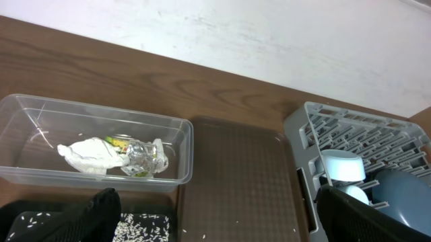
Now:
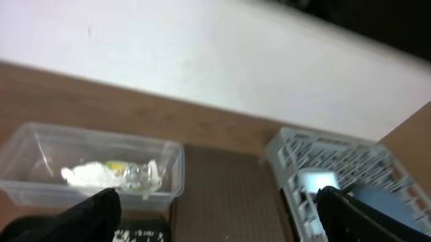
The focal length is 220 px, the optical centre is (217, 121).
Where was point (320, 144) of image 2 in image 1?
[347, 120]
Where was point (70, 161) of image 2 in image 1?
[68, 134]
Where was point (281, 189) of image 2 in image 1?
[299, 170]
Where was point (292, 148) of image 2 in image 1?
[315, 126]
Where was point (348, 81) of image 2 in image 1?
[393, 48]
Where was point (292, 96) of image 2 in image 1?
[321, 64]
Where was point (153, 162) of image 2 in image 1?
[158, 141]
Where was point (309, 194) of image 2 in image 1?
[330, 180]
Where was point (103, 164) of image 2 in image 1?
[104, 140]
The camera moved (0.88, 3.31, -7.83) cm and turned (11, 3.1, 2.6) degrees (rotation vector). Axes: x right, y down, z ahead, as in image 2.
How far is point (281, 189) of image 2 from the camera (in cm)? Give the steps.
Same point in image 1: (299, 170)
Lens distortion: small
Corrected for the turn = (299, 170) rotated by (-11, -3.1, -2.6) degrees = (293, 212)
Parallax in y = 212 - 189 = 23 px
Pixels from centre = 212 - 121 = 91 px
Depth = (focal length * move down - pixels from centre * move ahead) / parallax = (220 * 3.31 - 91 * (-7.83)) / 23 = (728.2 - (-712.53)) / 23 = 1440.73 / 23 = 62.6 cm
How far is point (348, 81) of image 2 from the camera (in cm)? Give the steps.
Same point in image 1: (393, 48)
Lens distortion: small
Corrected for the turn = (393, 48) rotated by (-11, -3.1, -2.6) degrees = (365, 88)
Parallax in x = 365 - 348 = 17 px
Pixels from centre = 365 - 217 = 148 px
Depth = (focal length * move right - pixels from centre * move ahead) / parallax = (220 * 0.88 - 148 * (-7.83)) / 17 = (193.6 - (-1158.84)) / 17 = 1352.44 / 17 = 79.6 cm
